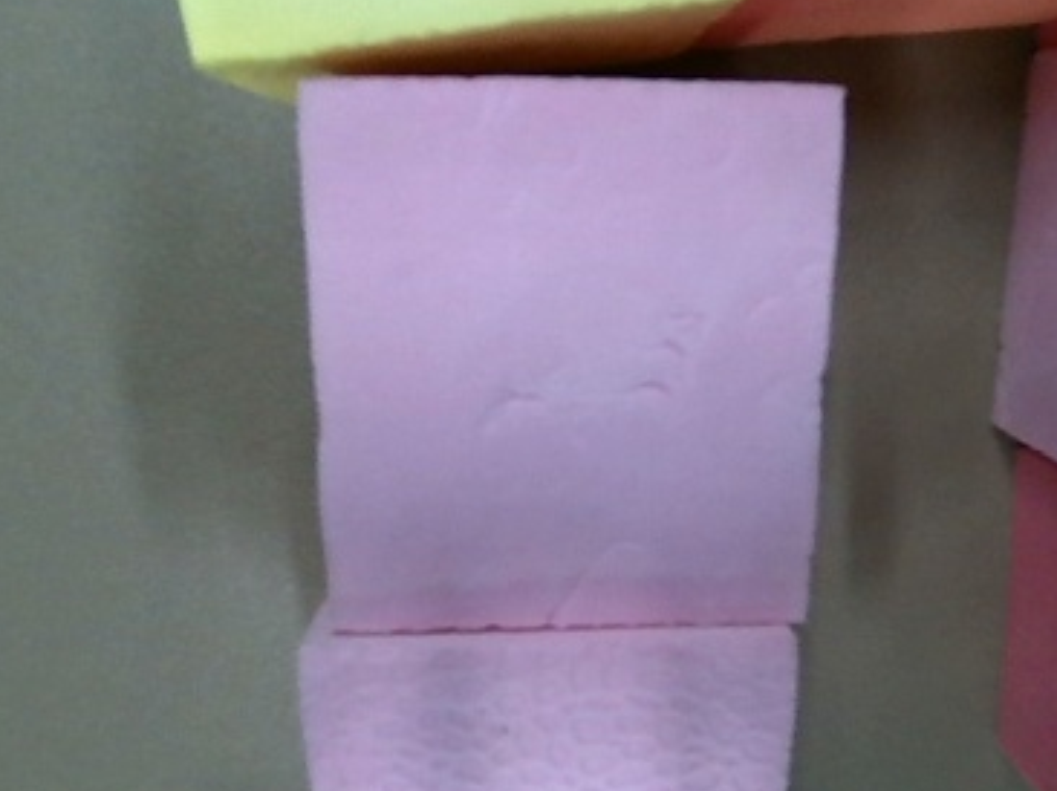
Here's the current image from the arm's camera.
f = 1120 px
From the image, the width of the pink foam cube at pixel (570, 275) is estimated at 57 millimetres.
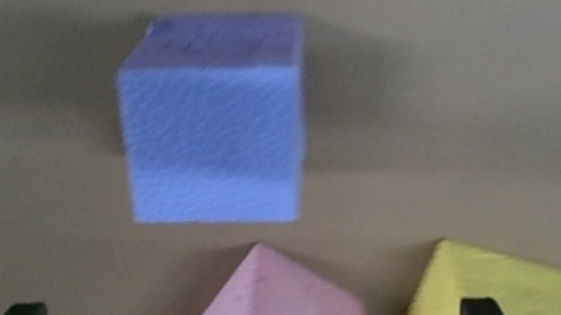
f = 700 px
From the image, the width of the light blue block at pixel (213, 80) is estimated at 60 millimetres.
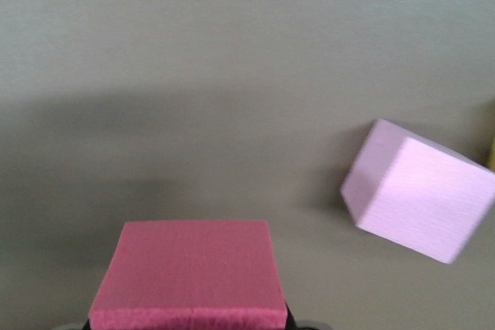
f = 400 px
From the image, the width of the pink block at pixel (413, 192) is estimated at 84 millimetres.
